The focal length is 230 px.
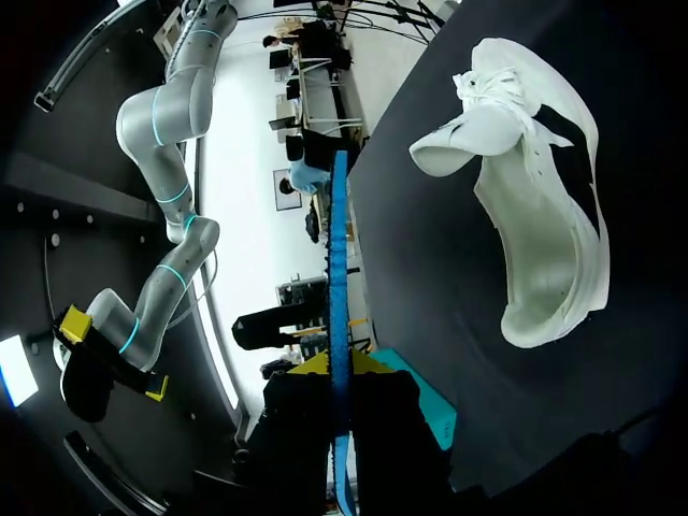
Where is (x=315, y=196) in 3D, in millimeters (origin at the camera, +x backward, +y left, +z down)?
(-2644, 321, -813)

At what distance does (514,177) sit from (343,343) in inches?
6.17

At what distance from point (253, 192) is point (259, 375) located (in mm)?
2828

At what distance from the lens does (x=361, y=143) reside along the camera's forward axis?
2.688 m

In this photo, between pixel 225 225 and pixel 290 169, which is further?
pixel 225 225

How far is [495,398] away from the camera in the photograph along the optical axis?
25.1 cm

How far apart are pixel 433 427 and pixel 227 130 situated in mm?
4130

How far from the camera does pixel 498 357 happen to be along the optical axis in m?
0.254

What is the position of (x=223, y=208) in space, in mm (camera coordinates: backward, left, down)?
(-2959, 1758, -822)

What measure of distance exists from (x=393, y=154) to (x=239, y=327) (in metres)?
2.186

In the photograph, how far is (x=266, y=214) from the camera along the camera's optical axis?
10.045 feet

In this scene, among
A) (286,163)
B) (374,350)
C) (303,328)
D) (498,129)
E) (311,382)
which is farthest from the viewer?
(286,163)

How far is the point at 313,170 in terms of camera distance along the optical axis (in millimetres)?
2115

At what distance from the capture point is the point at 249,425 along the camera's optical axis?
9.644 ft

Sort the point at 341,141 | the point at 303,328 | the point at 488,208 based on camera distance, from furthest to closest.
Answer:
1. the point at 303,328
2. the point at 341,141
3. the point at 488,208

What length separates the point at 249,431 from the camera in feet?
9.074

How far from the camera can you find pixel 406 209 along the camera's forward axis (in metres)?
0.484

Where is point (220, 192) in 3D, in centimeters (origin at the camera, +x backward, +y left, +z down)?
(-294.1, 181.5, -105.9)

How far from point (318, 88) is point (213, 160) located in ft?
7.130

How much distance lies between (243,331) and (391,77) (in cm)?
292.0

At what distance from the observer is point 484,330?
0.288 meters

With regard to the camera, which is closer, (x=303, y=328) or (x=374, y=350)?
(x=374, y=350)

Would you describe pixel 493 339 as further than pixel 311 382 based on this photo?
Yes
